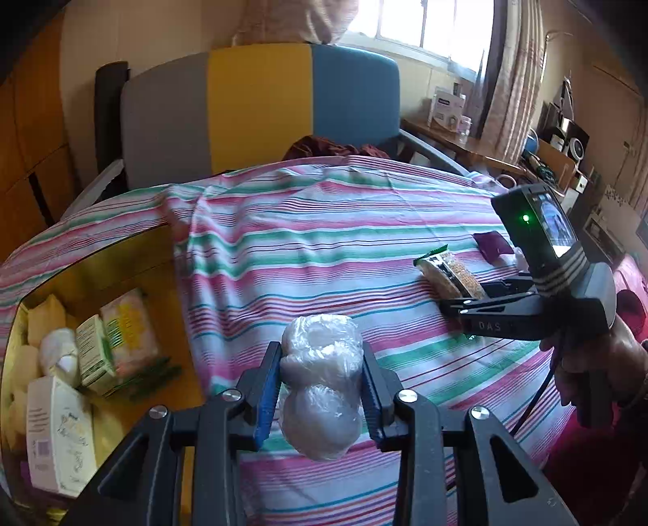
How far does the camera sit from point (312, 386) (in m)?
0.10

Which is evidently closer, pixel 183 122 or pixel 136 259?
pixel 136 259

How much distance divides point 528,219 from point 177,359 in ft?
0.94

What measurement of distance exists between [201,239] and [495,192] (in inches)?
29.58

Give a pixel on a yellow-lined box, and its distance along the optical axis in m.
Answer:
(134, 259), 0.228 m

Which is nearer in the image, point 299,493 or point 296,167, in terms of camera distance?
point 299,493

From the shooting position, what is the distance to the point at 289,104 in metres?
0.72

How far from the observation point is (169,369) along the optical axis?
0.18m

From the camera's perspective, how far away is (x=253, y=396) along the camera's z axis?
7.7 cm

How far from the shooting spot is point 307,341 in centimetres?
10.9

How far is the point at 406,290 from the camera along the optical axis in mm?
260

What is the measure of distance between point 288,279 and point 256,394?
17.5cm

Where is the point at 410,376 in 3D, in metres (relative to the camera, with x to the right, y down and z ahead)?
(0.077, 0.079, 0.189)

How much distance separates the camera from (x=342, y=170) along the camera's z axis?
0.40 m

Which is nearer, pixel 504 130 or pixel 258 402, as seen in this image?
pixel 258 402

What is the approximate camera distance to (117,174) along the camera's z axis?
2.086 ft

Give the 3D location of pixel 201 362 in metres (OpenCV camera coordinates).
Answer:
(-0.097, 0.067, 0.184)

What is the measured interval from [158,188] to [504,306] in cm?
52.9
